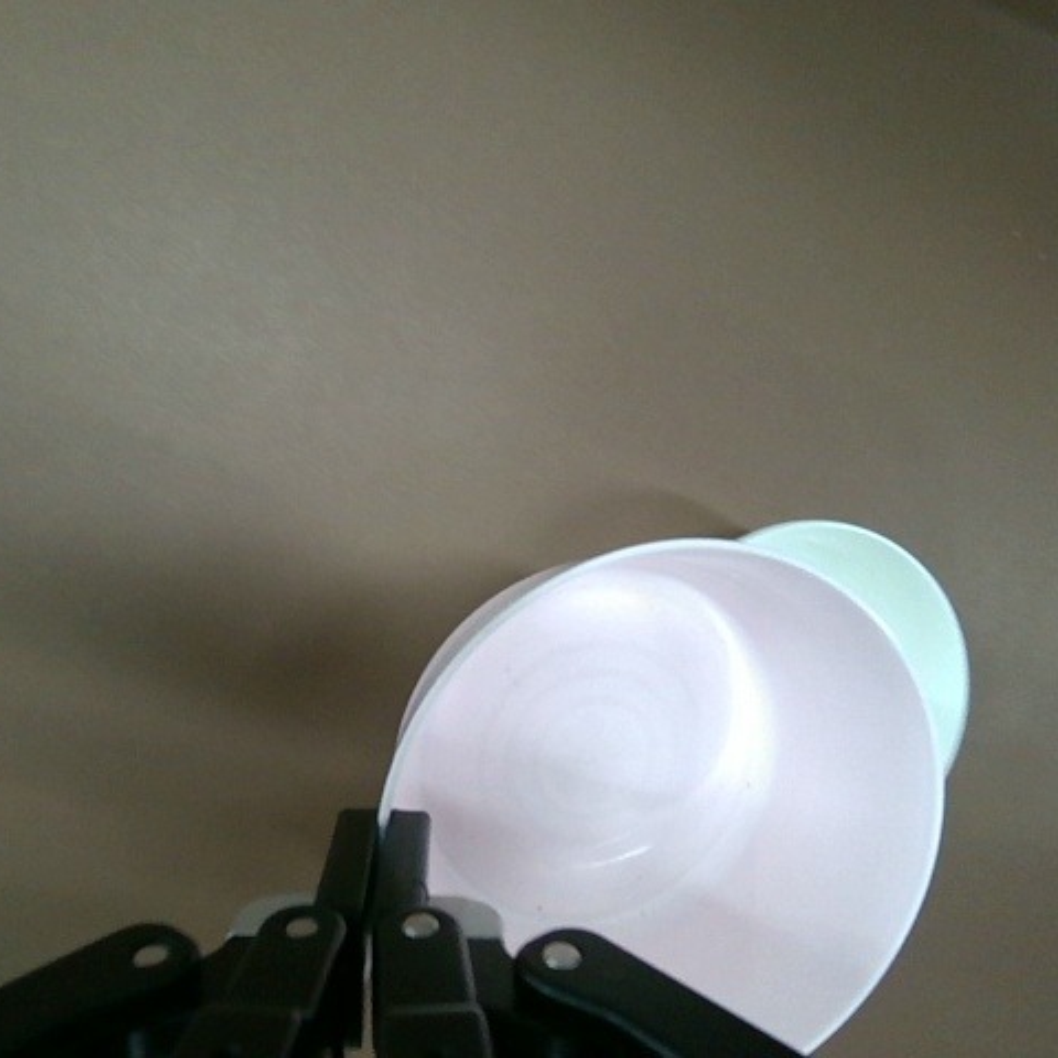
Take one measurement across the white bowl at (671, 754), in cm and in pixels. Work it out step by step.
Physical size ≈ 10.4 cm
Edge pixels: (428, 676), (935, 855)
Size in the image = √((935 - 428)² + (855 - 676)²) = 538 px
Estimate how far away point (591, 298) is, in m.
0.300
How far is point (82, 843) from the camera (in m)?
0.287
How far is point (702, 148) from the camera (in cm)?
30.1
